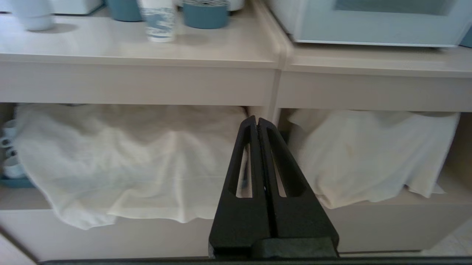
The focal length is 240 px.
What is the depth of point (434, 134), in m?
0.726
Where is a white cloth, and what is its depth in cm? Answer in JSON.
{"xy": [128, 161], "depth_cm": 72.1}
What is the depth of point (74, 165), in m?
0.721
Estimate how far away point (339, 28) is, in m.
0.505
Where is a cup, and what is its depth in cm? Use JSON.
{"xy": [159, 34], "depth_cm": 48.7}
